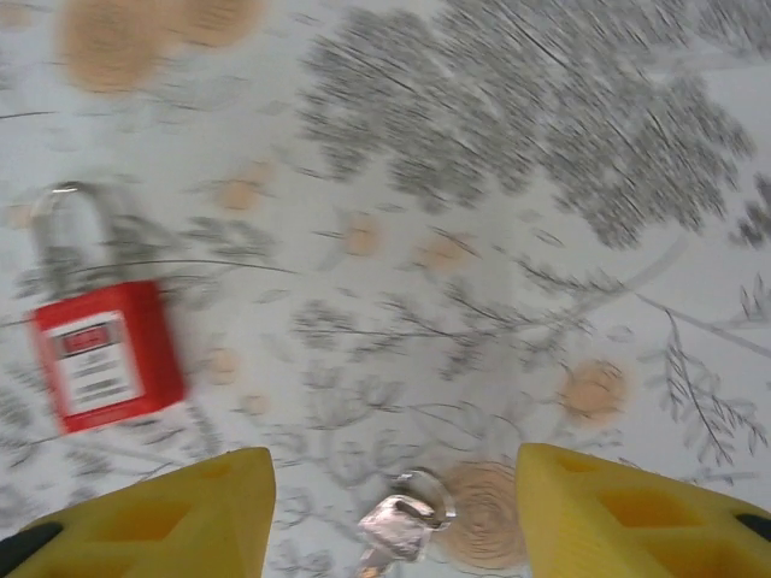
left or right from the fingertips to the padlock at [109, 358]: Left.
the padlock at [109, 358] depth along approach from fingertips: 6.3cm.
